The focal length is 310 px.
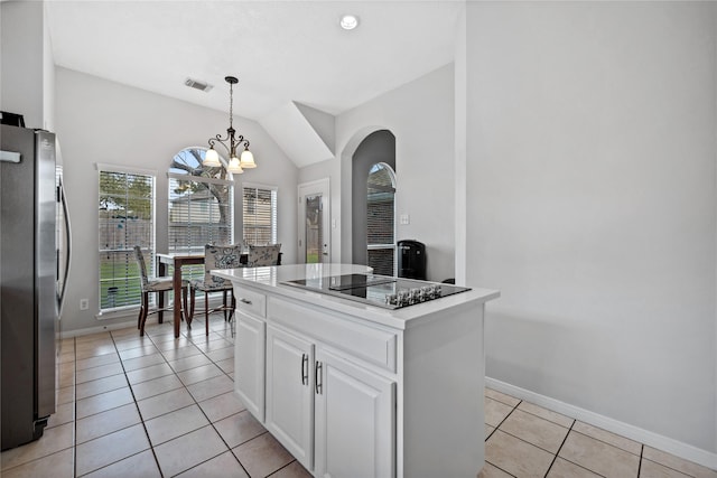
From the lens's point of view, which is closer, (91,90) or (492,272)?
(492,272)

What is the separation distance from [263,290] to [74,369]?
2223mm

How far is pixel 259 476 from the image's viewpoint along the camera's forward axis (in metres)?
1.46

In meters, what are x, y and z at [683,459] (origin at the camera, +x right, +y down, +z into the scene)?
(1.64, 1.11, 1.57)

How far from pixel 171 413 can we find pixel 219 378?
1.59 ft

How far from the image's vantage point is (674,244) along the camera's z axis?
5.15ft

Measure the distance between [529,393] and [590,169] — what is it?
148 centimetres

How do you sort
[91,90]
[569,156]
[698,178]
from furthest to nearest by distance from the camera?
[91,90], [569,156], [698,178]

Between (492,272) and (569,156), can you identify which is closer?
(569,156)

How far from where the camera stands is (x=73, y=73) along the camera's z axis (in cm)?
346

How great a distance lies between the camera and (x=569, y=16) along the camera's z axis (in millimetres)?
1873

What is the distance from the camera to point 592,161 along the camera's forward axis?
1809 millimetres

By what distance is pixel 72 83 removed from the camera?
11.3 feet

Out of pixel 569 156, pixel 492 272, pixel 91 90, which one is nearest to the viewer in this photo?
pixel 569 156

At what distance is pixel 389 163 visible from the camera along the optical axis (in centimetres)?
558

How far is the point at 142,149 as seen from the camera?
12.9ft

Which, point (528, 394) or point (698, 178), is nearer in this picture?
point (698, 178)

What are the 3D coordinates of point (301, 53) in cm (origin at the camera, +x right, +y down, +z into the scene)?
(-57, -189, 317)

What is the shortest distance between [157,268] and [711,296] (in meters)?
4.99

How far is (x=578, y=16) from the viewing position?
6.03ft

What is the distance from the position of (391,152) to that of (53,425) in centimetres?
520

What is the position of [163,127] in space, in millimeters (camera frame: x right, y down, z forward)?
(-2553, -1463, 4086)

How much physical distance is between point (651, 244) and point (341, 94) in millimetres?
3596
